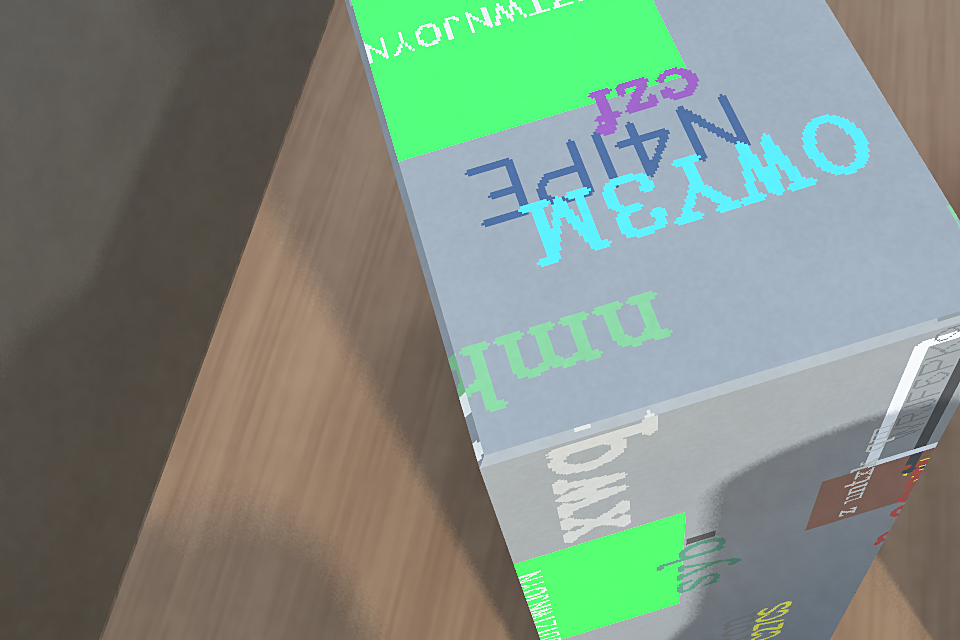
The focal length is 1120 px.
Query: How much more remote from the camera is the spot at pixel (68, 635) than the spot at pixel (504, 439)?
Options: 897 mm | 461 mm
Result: 461 mm
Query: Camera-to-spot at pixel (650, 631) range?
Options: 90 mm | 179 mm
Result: 179 mm
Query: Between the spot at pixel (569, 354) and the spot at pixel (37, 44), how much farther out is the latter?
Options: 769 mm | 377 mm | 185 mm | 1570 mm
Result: 377 mm
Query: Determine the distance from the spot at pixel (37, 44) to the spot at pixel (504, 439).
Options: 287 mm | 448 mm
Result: 448 mm
